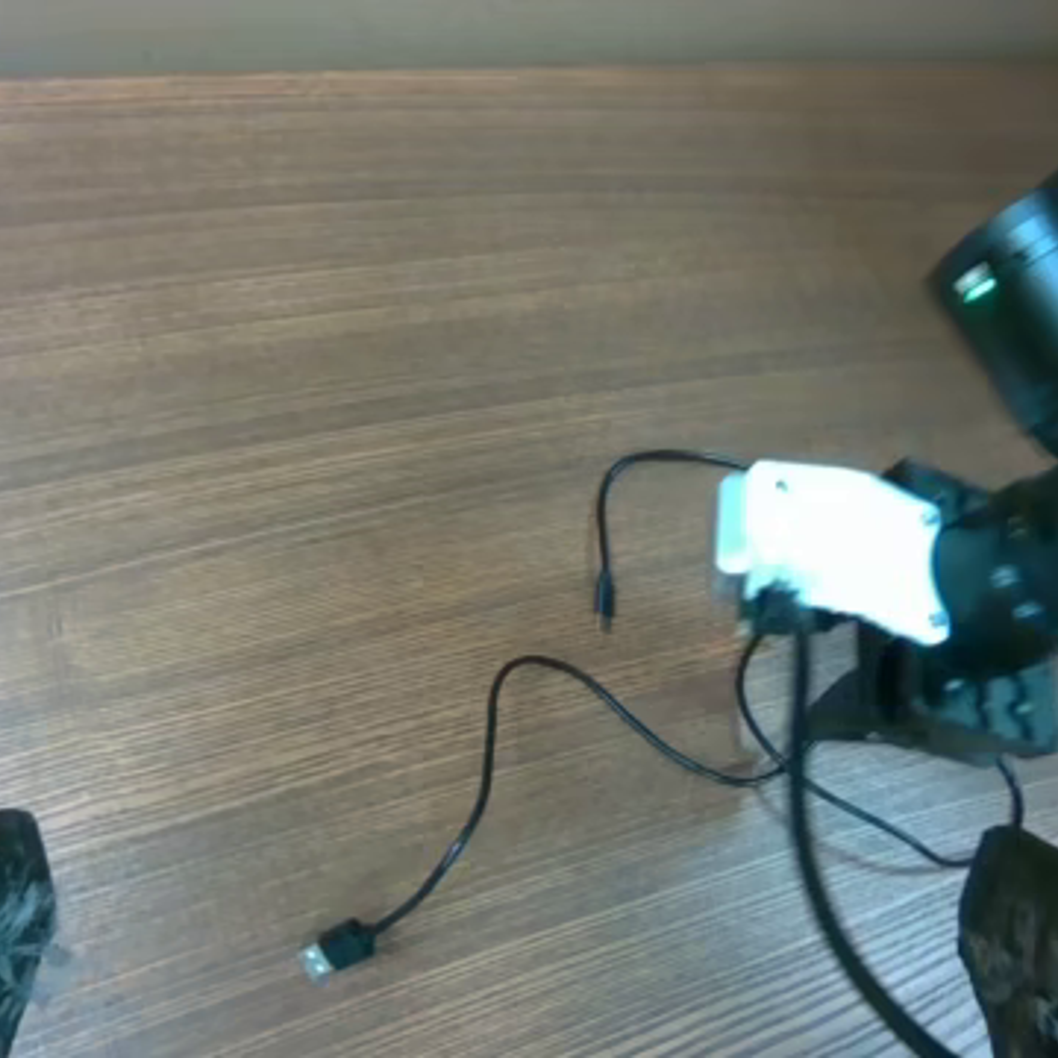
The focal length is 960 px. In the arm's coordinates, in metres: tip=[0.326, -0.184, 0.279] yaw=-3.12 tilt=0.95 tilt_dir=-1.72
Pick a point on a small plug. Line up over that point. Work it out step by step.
Small plug: pixel (345, 944)
Where the gripper would land: (331, 971)
Offset right in the image ≈ 0.004 m
Offset up in the image ≈ 0.009 m
Image right, in the arm's axes = (cos(yaw), sin(yaw)) = (cos(-3.12), sin(-3.12)) = (-1.000, -0.022)
Image up, in the arm's axes = (-sin(yaw), cos(yaw)) = (0.022, -1.000)
Move = offset right × image right + offset up × image up = 0.004 × (-1.000, -0.022) + 0.009 × (0.022, -1.000) = (-0.004, -0.009) m
New position = tip + move = (0.326, -0.184) + (-0.004, -0.009) = (0.322, -0.193) m
Distance to move = √((-0.004)² + (-0.009)²) = 0.010 m
Lined up to begin with (within 0.02 m)? 0.010 < 0.02, so yes
